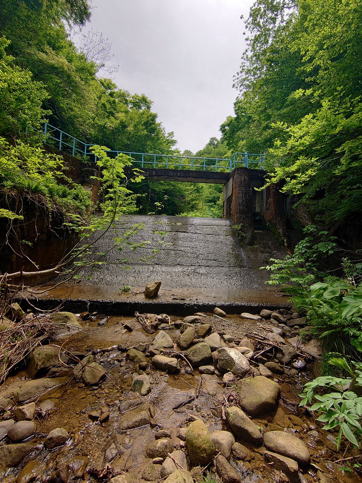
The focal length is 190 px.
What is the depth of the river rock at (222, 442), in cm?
136.5
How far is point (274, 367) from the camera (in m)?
2.240
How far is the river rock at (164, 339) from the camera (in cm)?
267.6
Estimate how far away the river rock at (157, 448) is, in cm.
133.5
